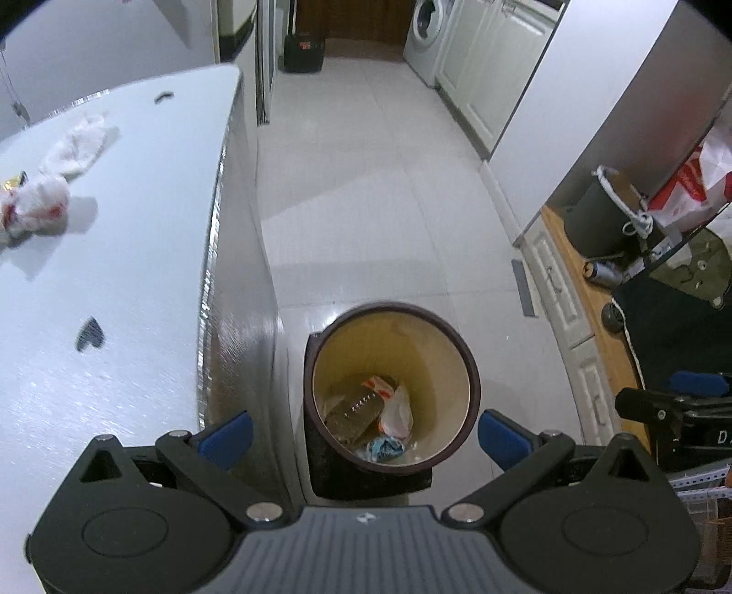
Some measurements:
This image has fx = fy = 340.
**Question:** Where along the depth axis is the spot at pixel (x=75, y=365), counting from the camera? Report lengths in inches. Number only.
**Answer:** 6.6

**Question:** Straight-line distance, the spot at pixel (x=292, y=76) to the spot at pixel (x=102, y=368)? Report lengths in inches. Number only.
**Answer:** 86.0

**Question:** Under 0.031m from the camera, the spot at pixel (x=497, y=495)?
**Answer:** No.

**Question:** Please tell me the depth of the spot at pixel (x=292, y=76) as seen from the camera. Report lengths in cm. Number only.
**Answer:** 162.6

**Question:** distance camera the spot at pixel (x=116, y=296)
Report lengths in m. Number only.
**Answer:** 0.192

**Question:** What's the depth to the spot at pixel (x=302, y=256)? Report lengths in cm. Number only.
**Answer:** 109.9

